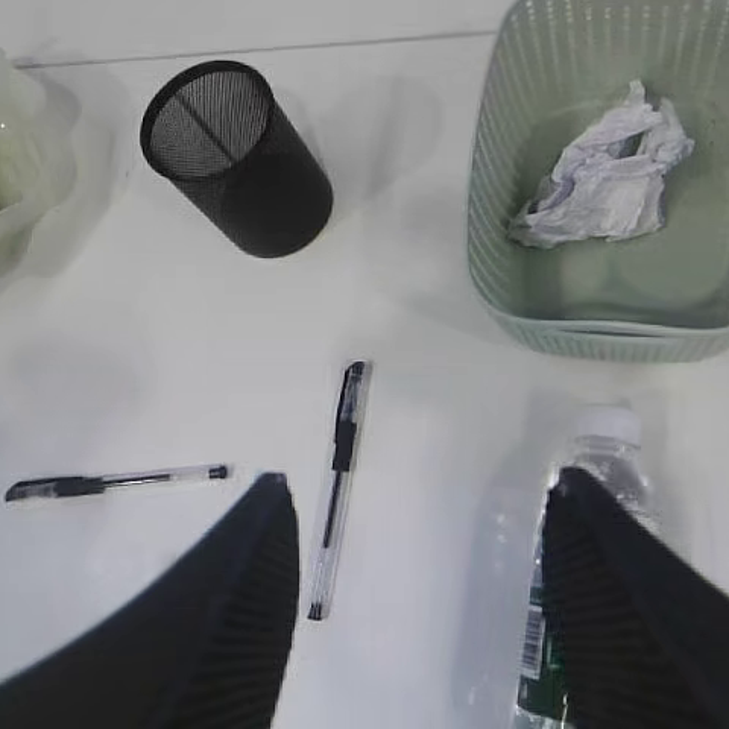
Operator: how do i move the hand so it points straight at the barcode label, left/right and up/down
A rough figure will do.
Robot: Move the gripper 56 mm to the right and 202 mm down.
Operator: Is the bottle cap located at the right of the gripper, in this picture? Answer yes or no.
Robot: Yes.
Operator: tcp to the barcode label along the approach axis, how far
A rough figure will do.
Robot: 153 mm more.
